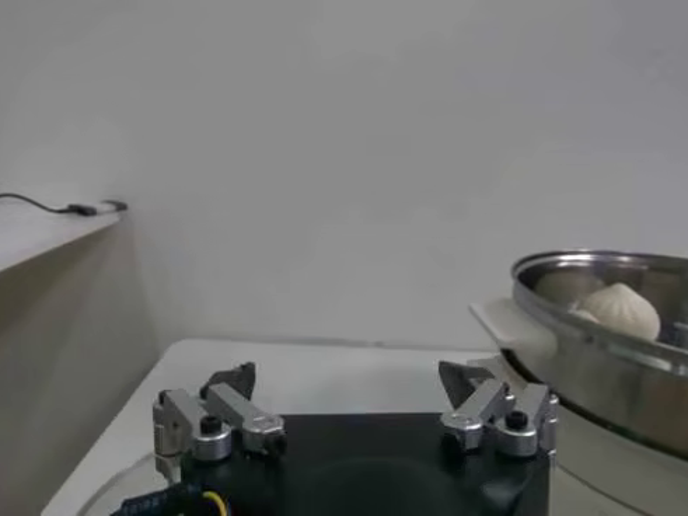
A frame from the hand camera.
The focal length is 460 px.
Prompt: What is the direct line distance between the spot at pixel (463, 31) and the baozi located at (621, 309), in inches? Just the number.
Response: 16.5

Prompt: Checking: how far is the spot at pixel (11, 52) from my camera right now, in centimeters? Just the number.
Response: 65.2

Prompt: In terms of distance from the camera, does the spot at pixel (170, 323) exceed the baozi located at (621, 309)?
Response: Yes.

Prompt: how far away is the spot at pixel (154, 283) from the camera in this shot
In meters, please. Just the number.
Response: 0.742

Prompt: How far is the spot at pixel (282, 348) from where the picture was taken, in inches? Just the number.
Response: 29.1

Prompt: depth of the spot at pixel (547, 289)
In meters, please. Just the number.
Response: 0.511

